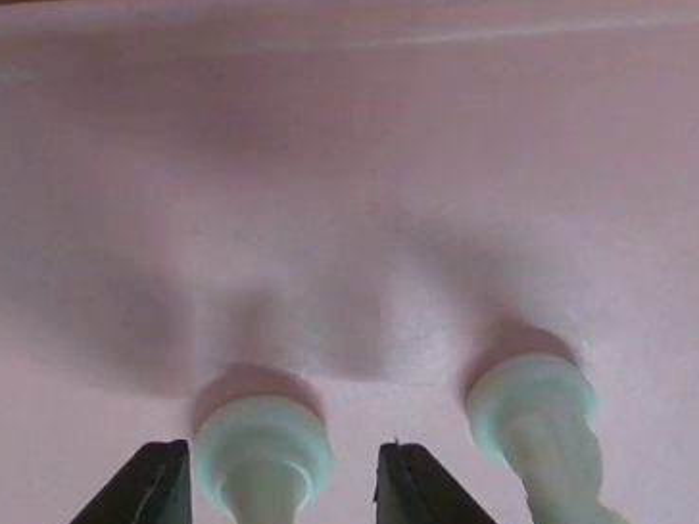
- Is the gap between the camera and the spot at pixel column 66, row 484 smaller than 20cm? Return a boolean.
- true
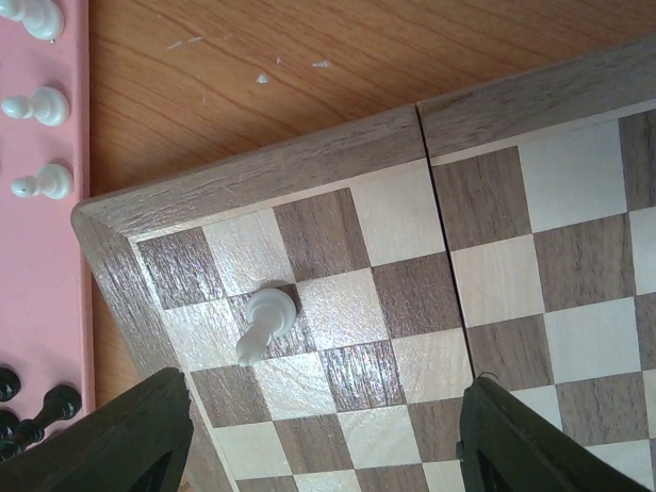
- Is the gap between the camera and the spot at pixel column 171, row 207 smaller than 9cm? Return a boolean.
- false
